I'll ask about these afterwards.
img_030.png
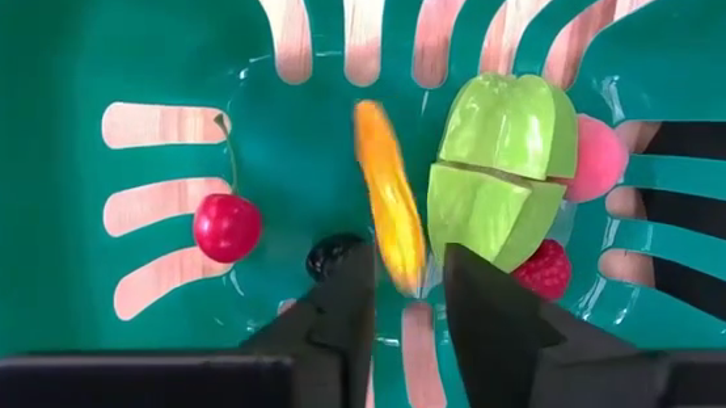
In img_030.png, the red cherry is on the left.
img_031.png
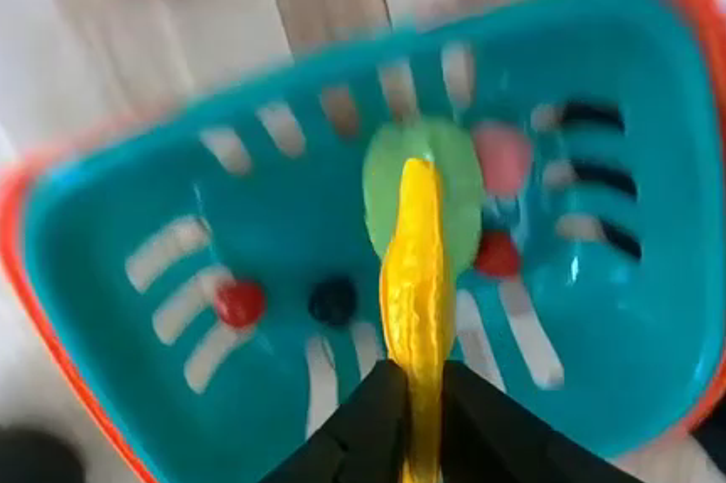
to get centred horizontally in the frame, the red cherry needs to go right.
